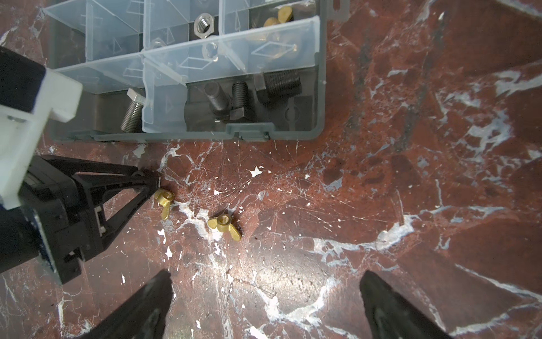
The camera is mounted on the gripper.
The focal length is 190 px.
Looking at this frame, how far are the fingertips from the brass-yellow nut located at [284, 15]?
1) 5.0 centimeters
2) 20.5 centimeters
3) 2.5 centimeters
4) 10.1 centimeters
2
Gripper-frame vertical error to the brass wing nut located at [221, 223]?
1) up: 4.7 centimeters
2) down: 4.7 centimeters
2
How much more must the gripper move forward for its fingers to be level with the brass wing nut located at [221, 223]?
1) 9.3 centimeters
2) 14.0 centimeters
1
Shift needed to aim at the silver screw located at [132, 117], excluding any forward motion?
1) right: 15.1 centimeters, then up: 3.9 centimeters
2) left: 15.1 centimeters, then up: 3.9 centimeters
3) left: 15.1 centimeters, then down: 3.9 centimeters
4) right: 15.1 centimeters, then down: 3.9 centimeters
2
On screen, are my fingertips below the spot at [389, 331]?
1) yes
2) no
2
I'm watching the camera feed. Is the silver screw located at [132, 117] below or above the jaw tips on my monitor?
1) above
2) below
1
